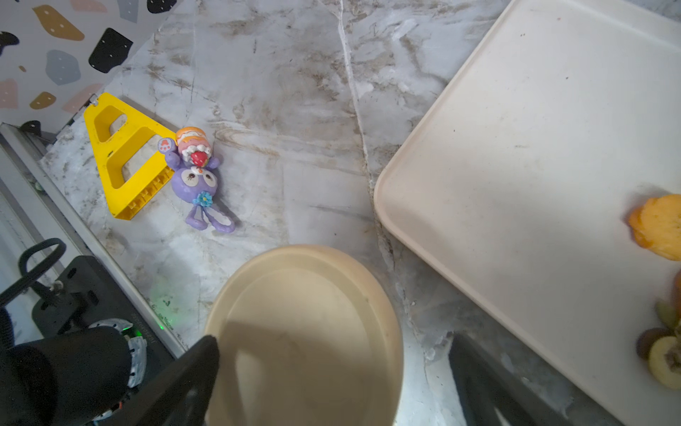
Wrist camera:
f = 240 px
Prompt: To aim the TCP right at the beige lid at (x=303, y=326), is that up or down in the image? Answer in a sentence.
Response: As shown by the wrist cam, the gripper reaches the beige lid at (x=303, y=326) in aim by moving up.

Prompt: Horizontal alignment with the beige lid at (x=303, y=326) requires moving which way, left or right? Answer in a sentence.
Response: With respect to the fingers, the beige lid at (x=303, y=326) is located on the left.

